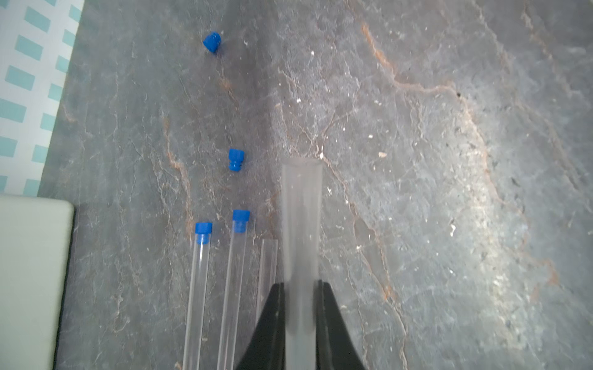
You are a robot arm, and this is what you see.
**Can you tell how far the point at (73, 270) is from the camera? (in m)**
about 0.279 meters

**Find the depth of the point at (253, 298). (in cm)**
about 19.3 centimeters

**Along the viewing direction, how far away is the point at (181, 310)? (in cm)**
about 21.3 centimeters

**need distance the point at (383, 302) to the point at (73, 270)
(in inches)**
about 15.4 inches

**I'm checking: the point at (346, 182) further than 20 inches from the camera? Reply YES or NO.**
NO

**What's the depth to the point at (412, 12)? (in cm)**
about 20.0 centimeters

